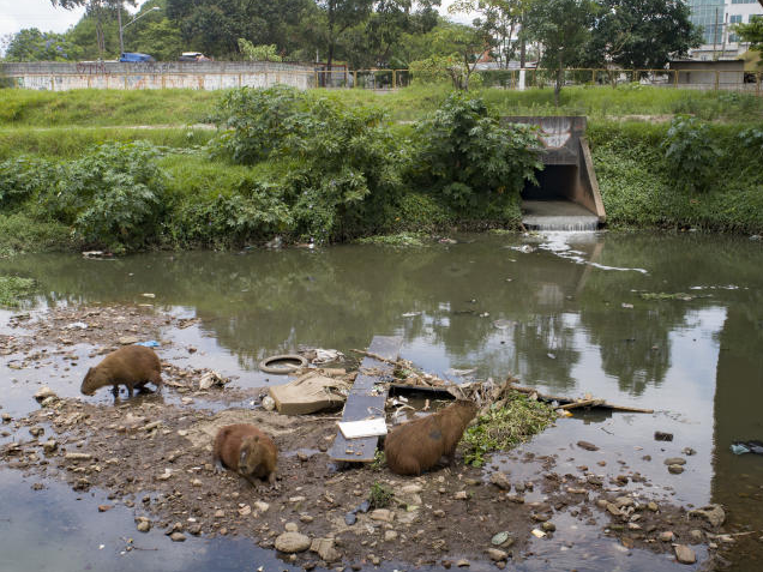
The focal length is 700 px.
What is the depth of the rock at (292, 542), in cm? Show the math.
Endpoints: (273, 543), (311, 543)
Actual size ≈ 25.2 cm
Size in the image = 311 - 273 = 38 px
Depth = focal length · actual size / size in the image = 700 · 25.2 / 38 = 464.2 cm
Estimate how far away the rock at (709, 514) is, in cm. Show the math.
Endpoints: (688, 515), (725, 515)
Actual size ≈ 27.0 cm
Size in the image = 725 - 688 = 37 px
Depth = focal length · actual size / size in the image = 700 · 27.0 / 37 = 510.8 cm
